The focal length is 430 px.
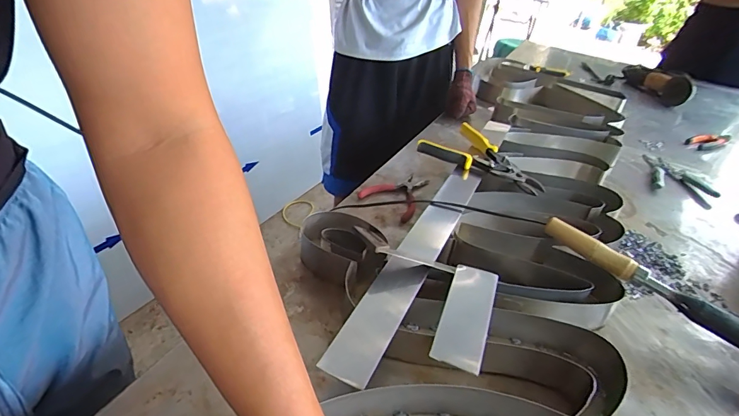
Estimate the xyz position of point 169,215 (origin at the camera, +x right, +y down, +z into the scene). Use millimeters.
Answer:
(-128, 5, 275)

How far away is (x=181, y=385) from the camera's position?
0.43m

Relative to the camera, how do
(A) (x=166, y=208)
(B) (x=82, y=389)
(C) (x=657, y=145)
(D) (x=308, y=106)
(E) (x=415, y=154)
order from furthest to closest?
1. (D) (x=308, y=106)
2. (C) (x=657, y=145)
3. (E) (x=415, y=154)
4. (B) (x=82, y=389)
5. (A) (x=166, y=208)

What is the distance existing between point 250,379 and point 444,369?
276 millimetres

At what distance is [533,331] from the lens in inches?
20.37

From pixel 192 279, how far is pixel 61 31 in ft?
0.51

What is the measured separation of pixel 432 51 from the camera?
106.8 centimetres

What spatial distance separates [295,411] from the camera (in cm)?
27.1

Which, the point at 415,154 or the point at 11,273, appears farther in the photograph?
the point at 415,154

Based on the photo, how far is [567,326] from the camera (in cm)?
50.6

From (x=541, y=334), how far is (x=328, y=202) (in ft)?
5.58

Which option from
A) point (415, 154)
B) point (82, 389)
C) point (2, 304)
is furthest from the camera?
point (415, 154)

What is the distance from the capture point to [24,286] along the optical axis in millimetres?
438

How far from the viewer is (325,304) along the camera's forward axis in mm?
545

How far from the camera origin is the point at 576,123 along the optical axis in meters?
1.08

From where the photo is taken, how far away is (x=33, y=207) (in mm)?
446

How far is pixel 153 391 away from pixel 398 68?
0.90m

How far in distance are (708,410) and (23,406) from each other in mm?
758

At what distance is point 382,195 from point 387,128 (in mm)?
399

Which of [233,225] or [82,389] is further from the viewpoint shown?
[82,389]

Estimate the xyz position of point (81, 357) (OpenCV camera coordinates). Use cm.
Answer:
(-33.5, 17.3, 49.9)

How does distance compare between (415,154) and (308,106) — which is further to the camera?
(308,106)

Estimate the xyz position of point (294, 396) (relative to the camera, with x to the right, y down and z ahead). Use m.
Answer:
(-0.048, 0.121, 0.274)
